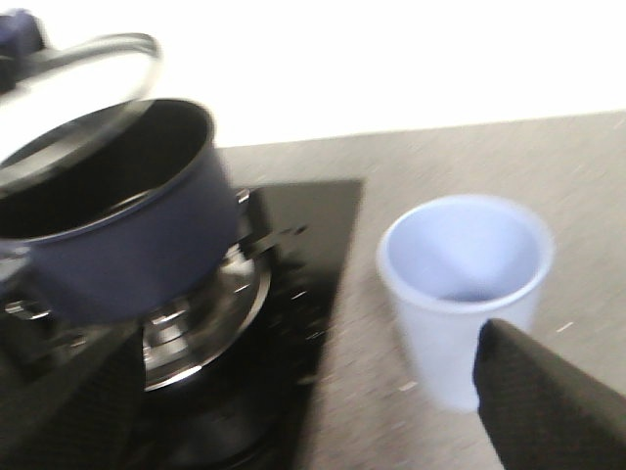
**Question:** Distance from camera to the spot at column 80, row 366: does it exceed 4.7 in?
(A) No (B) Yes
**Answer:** (A)

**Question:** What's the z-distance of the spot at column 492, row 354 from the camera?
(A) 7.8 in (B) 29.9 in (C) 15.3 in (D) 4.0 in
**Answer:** (D)

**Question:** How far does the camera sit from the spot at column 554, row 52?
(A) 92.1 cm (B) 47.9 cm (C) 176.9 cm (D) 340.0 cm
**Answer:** (B)

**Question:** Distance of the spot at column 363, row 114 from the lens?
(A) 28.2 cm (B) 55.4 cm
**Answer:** (B)

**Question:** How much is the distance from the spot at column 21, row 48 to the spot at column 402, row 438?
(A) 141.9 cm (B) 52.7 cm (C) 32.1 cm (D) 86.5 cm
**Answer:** (C)

